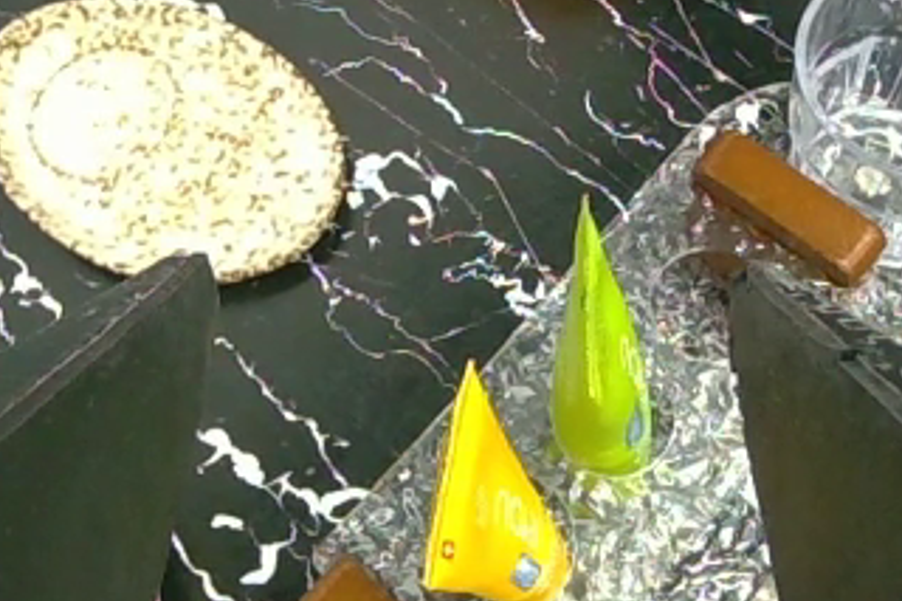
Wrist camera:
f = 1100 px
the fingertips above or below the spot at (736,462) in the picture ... above
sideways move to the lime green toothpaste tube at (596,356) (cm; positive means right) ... 2.8
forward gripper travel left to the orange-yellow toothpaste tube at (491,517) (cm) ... 1.4
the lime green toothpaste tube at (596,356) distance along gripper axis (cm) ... 4.2
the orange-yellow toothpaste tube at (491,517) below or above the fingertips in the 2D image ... below
